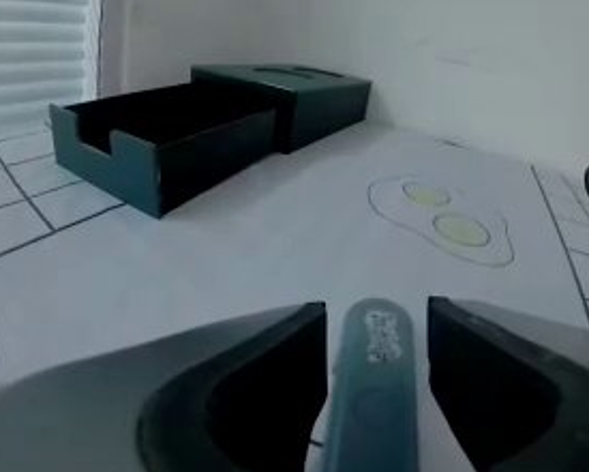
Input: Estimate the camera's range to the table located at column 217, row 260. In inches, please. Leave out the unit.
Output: 7.0
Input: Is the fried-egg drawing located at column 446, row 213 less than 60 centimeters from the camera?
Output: yes
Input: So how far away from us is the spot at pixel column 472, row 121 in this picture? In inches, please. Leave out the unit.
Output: 15.8
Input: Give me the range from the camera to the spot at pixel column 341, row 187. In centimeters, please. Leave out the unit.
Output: 26.6
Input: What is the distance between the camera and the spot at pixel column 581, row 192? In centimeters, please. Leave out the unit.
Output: 31.4
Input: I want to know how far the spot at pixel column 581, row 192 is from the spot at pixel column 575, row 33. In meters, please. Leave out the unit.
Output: 0.225
